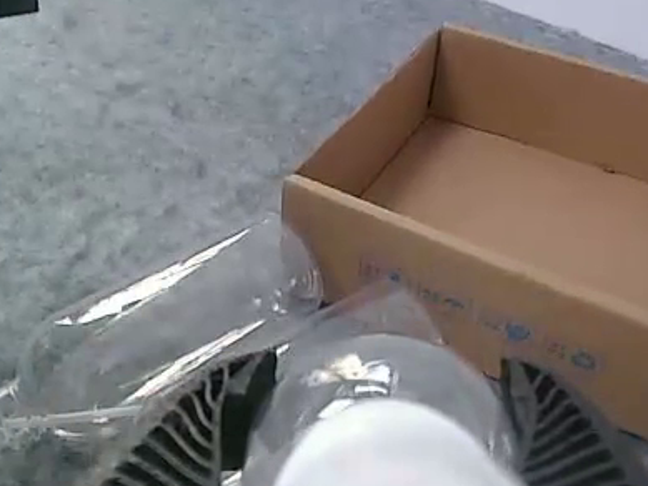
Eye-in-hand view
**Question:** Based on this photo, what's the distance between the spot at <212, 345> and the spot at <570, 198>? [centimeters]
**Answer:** About 18.0 centimeters apart.

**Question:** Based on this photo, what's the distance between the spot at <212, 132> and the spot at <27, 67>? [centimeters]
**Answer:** About 11.6 centimeters apart.

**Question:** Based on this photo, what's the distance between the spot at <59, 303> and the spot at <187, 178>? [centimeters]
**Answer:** About 8.5 centimeters apart.

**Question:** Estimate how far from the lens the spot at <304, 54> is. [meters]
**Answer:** 0.438 meters.

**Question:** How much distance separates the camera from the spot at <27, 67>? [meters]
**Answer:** 0.415 meters, roughly.

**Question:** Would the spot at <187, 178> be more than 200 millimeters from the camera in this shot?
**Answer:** Yes.

